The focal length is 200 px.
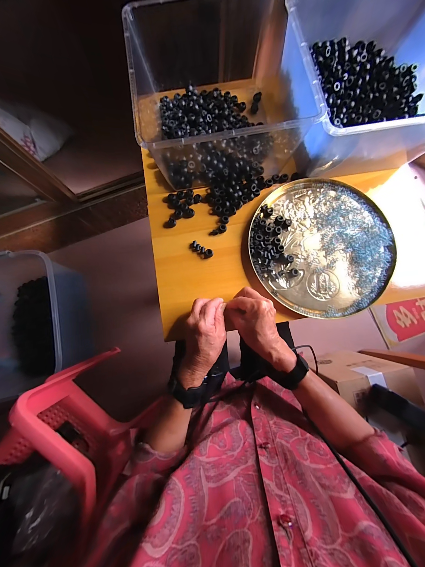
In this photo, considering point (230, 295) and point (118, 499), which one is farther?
point (230, 295)

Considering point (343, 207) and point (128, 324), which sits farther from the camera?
point (128, 324)

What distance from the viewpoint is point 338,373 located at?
2.026 feet

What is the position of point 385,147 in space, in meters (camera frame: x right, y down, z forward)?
(0.334, -0.263, 0.380)

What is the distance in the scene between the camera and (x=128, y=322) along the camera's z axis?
1196 mm

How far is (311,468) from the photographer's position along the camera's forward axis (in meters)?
0.243

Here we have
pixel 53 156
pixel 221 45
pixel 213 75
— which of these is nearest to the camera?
pixel 221 45

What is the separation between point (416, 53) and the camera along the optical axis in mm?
405

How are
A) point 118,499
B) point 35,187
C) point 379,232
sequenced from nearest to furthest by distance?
1. point 118,499
2. point 379,232
3. point 35,187

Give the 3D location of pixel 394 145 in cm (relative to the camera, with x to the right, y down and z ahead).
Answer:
(35.1, -26.6, 37.9)

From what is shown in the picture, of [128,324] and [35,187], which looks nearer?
[35,187]

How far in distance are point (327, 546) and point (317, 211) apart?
0.482m

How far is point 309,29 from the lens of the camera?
0.387 meters

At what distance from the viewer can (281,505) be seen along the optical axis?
0.205 m

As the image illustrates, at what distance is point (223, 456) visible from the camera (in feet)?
0.895

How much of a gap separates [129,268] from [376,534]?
1.189m

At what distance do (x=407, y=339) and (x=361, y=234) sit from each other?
0.812 metres

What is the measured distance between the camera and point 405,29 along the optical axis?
1.374ft

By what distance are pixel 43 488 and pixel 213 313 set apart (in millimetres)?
524

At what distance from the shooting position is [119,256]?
3.558 ft

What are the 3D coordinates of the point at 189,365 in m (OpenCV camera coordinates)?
(-0.039, 0.137, 0.329)

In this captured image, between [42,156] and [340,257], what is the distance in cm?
135.0

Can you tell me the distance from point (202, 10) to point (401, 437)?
4.566 feet
